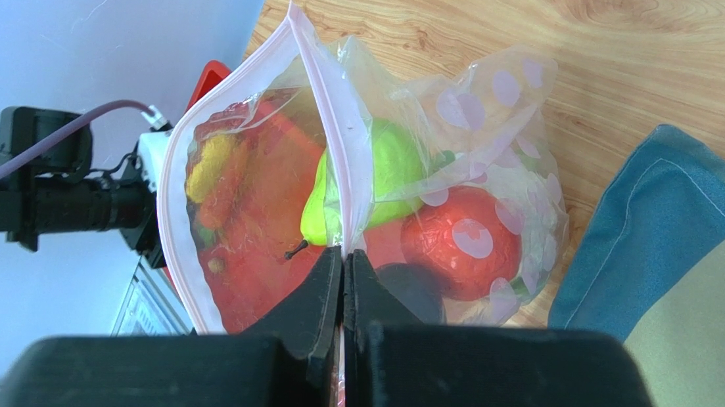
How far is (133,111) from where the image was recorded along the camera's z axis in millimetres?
633

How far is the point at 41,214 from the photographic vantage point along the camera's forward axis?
369 mm

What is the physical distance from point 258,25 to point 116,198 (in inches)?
13.67

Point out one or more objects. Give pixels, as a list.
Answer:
- zip-top bag (509, 91)
- dark round fruit (410, 288)
- green apple (390, 170)
- red-orange fruit (459, 243)
- zipper (321, 101)

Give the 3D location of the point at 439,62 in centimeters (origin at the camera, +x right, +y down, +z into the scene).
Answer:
(8.2, -15.2, 46.1)

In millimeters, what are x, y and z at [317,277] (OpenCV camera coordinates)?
(-12, 20, 113)

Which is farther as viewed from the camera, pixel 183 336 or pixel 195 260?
pixel 195 260

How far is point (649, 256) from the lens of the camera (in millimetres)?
257

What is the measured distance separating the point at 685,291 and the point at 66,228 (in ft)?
1.616

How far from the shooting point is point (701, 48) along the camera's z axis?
1.107 ft

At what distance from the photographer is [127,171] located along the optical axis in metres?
0.465

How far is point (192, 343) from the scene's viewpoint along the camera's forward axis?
0.033m

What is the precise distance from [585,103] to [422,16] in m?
0.202

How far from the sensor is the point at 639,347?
23.7 centimetres

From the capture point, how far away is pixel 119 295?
2.605ft

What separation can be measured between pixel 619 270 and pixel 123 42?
0.638 m

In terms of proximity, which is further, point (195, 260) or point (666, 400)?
point (666, 400)

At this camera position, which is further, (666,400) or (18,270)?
(18,270)
